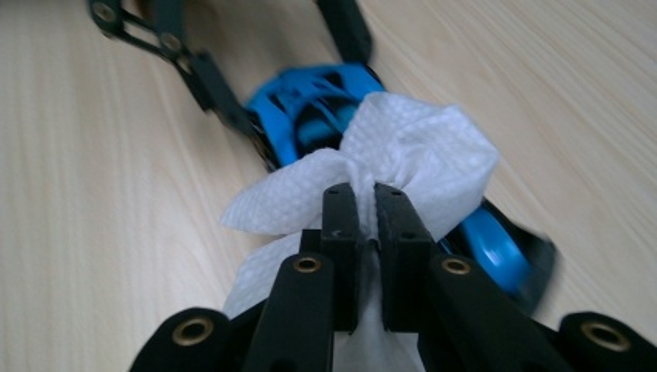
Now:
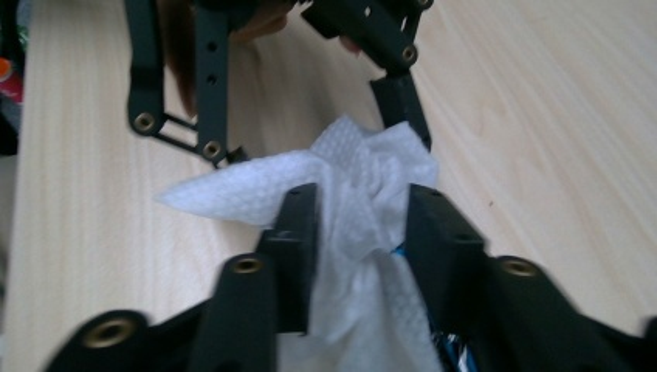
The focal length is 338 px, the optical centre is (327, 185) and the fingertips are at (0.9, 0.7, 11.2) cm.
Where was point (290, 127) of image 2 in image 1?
[253, 66]
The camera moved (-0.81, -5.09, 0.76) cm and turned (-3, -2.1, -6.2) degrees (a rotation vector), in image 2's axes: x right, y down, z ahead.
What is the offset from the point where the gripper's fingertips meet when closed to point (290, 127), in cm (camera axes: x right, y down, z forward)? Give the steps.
Same point in image 1: (253, 66)
Lens distortion: small
Without the rotation = (253, 66) rotated by (3, 2.1, 6.2) degrees = (279, 40)
Shift in y = 40 - 127 = -87 px
Pixels from centre = 40 - 185 = -145 px
Depth = (focal length * move down - pixels from centre * move ahead) / shift = (338 * (-5.09) - (-145) * 0.76) / (-87) = (-1720.42 - (-110.2)) / (-87) = -1610.22 / (-87) = 18.5 cm
Right of the camera = (x - centre x) * depth / focal length = (290 - 327) * 18.5 / 338 = -2.0 cm
Down from the camera = (y - centre y) * depth / focal length = (127 - 185) * 18.5 / 338 = -3.2 cm
Offset = (right, down, depth) - fingertips = (-2.0, -3.2, 18.5) - (0.9, 0.7, 11.2) = (-2.9, -3.9, 7.3) cm
Is that point where the fingertips would close? no
